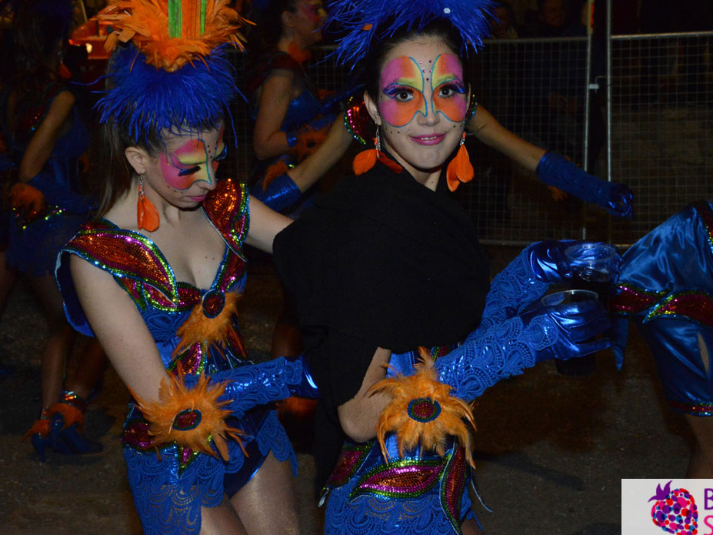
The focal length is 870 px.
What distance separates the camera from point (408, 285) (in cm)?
186

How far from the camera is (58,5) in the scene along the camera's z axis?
455 centimetres

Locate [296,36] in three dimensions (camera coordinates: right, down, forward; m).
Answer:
(-0.33, -1.26, 4.73)

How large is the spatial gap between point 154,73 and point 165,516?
45.5 inches

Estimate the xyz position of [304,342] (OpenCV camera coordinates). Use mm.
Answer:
(-119, 172, 1995)

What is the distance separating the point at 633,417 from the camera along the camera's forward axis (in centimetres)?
495

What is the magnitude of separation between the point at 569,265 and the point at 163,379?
1138mm

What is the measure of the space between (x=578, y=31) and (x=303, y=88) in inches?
147

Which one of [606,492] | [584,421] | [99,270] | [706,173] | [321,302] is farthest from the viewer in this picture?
[706,173]

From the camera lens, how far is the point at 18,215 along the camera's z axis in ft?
15.3

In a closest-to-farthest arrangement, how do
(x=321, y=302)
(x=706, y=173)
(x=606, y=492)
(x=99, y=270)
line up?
(x=321, y=302), (x=99, y=270), (x=606, y=492), (x=706, y=173)

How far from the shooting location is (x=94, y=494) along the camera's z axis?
14.0ft

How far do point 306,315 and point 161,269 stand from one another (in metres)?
0.64

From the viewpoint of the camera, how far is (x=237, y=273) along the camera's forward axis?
2569mm

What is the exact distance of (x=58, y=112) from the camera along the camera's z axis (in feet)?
14.7

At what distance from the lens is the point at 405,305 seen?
6.08ft

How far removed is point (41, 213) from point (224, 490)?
9.01ft

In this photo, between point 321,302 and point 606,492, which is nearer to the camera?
point 321,302

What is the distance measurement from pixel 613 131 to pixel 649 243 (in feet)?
17.0

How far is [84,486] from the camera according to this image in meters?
4.36

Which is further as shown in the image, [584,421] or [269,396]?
[584,421]

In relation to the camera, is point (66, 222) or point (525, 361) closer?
point (525, 361)

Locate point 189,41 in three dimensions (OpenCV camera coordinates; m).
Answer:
(-0.45, -0.61, 2.33)
